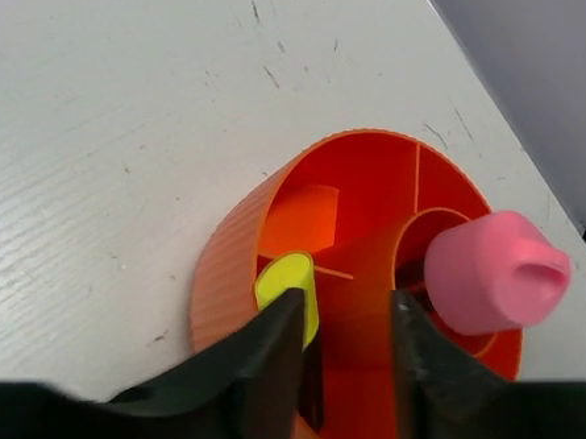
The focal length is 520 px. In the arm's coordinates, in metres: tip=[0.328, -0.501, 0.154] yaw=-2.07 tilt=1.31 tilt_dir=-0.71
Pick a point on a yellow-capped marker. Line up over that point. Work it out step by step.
Yellow-capped marker: at (293, 269)
Where the gripper would land: (180, 351)
Offset right in the image: about 0.002 m
Offset up in the image: about 0.018 m
Image right, in the arm's axes = (cos(yaw), sin(yaw)) = (cos(-2.07), sin(-2.07)) = (-0.479, -0.878)
Image up, in the arm's axes = (-sin(yaw), cos(yaw)) = (0.878, -0.479)
Move = offset right * image right + offset up * image up = 0.002 * (-0.479, -0.878) + 0.018 * (0.878, -0.479) = (0.015, -0.010) m
Target = tip + move = (0.328, -0.501) + (0.015, -0.010) = (0.343, -0.511) m
Length of the move = sqrt(0.015^2 + (-0.010)^2) = 0.018 m
Lined up before the move (within 0.02 m)? 0.018 < 0.02, so yes
